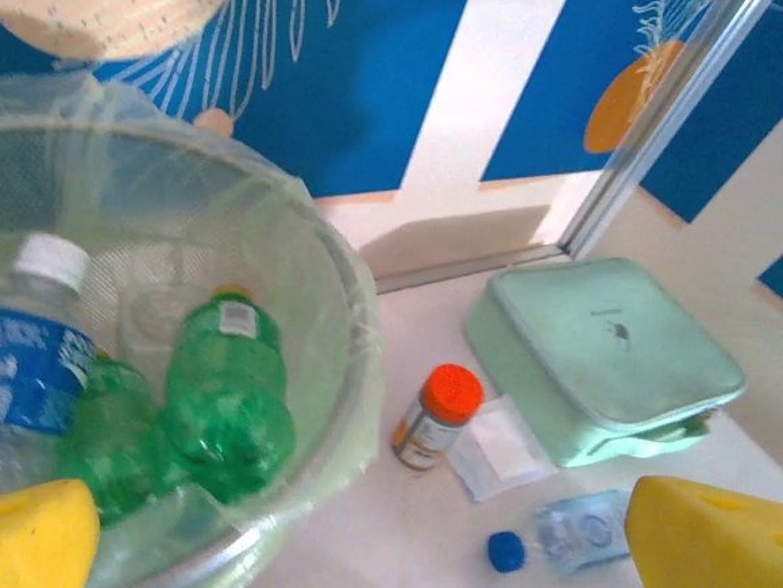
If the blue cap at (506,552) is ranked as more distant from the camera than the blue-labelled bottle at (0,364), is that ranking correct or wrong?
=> correct
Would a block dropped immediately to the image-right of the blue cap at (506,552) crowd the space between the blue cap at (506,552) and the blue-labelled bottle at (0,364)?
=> no
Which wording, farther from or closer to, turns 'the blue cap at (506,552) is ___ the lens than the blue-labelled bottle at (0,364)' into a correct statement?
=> farther from
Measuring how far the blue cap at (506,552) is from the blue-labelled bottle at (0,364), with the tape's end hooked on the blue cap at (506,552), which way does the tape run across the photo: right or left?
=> left
